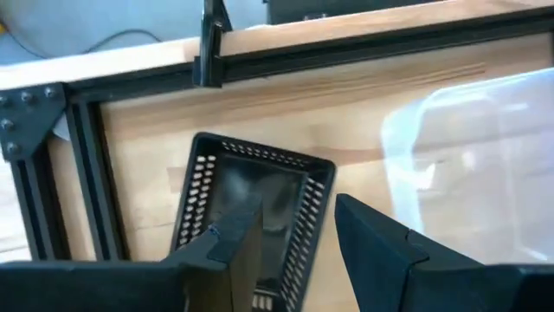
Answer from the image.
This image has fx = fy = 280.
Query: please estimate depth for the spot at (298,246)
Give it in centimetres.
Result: The depth is 26.7cm.
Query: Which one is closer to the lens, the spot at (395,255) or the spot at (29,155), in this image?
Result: the spot at (395,255)
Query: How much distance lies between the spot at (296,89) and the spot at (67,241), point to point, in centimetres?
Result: Looks like 26.2cm.
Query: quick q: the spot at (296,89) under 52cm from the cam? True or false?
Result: True.
